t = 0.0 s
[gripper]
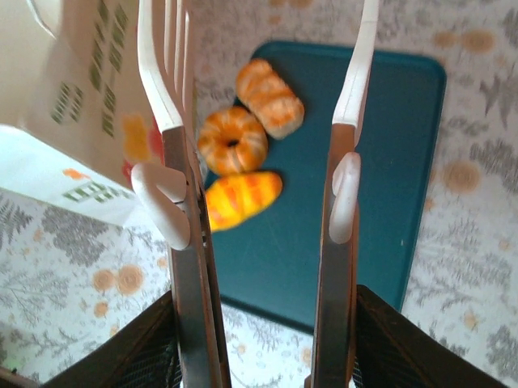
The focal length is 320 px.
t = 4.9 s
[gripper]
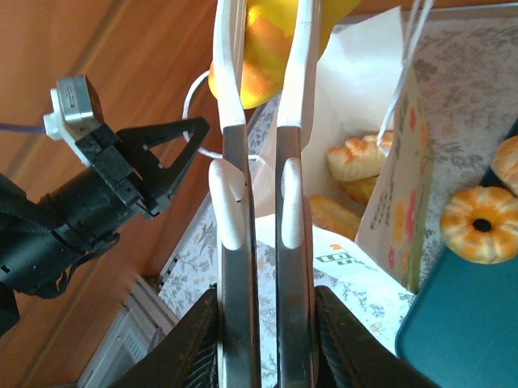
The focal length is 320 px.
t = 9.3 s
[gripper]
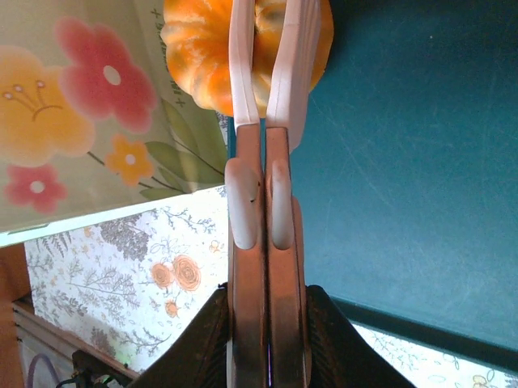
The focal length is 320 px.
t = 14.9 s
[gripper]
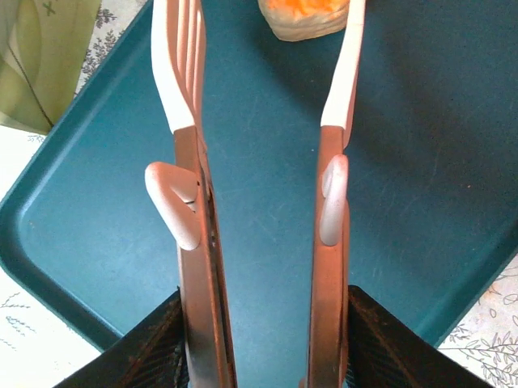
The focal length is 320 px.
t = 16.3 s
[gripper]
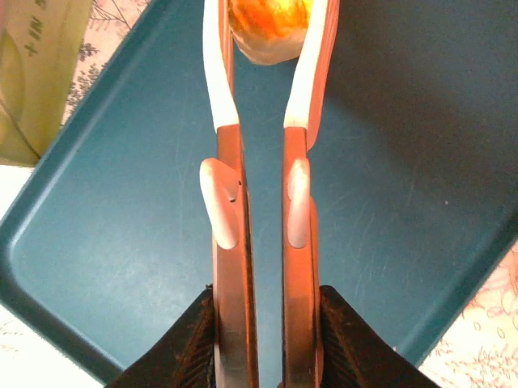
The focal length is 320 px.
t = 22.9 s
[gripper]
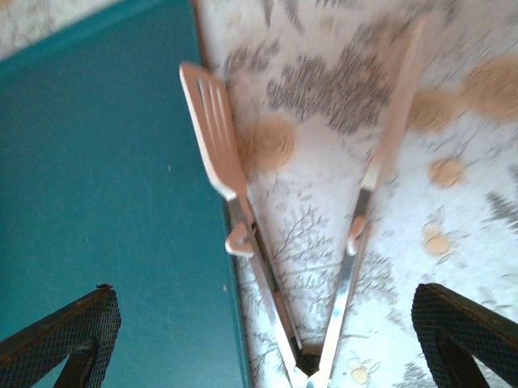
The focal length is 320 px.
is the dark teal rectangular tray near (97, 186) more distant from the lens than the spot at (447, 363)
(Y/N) Y
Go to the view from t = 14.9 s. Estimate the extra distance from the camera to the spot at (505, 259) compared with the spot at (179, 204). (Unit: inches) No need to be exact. Roughly 5 inches farther from the camera.
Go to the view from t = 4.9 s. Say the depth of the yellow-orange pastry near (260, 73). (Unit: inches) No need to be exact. 6 inches from the camera.
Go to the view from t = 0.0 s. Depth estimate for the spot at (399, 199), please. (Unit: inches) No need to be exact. 15 inches or so.
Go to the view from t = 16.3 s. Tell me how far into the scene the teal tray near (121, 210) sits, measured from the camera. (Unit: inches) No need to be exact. The camera is 8 inches from the teal tray near (121, 210).
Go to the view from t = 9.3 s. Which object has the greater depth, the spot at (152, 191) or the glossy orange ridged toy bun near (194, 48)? The spot at (152, 191) lies farther out.
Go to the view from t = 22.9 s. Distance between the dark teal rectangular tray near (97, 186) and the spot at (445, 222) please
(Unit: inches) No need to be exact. Estimated: 10 inches.
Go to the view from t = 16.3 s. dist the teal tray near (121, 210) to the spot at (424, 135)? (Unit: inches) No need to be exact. Straight line: 8 inches.
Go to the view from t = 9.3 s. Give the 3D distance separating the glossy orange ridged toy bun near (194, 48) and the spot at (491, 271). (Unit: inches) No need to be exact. Estimated: 8 inches.
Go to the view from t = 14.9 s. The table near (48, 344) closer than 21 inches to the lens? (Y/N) Y
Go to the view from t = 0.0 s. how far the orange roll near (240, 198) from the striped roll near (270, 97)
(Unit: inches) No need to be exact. I get 5 inches.
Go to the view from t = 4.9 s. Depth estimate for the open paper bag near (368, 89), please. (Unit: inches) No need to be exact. Close to 13 inches.
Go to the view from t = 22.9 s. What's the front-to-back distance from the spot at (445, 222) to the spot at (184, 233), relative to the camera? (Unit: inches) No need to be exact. by 2 inches
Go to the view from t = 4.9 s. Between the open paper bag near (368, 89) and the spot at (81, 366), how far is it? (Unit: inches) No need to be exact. Straight line: 32 inches.
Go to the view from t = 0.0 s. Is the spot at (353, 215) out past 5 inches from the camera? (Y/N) N
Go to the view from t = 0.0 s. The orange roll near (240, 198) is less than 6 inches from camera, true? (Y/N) N
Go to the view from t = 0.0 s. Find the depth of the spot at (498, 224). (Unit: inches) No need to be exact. About 14 inches.
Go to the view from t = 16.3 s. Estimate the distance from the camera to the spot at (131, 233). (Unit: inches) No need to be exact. It's roughly 8 inches from the lens.
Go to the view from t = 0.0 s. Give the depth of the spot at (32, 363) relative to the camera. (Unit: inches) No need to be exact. 17 inches.
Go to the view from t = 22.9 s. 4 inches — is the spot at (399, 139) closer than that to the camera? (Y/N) N
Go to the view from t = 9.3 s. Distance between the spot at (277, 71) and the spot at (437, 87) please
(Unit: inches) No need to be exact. roughly 5 inches
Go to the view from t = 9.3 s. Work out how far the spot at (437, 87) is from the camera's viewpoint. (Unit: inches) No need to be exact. Around 7 inches.
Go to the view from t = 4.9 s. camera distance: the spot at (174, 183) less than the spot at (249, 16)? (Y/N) N
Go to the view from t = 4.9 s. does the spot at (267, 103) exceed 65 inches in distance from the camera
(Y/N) N
